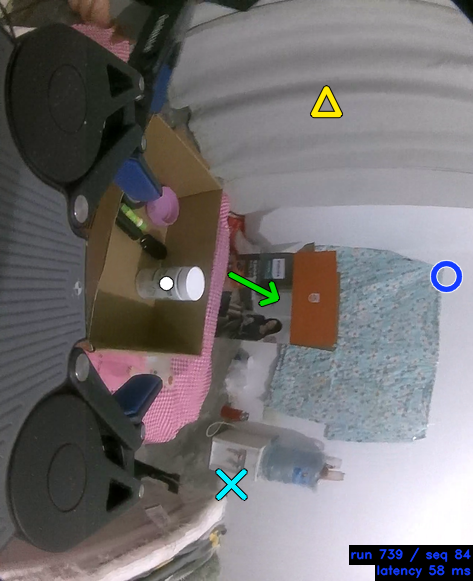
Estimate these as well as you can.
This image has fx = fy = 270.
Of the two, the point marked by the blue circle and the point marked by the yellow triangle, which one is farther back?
I think the point marked by the blue circle.

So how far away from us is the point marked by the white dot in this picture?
15.2 in or so.

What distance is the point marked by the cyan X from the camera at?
Somewhere near 61.4 in.

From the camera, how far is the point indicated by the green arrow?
The camera is 47.7 in from the point indicated by the green arrow.

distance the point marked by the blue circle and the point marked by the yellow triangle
About 54.1 in, straight-line.

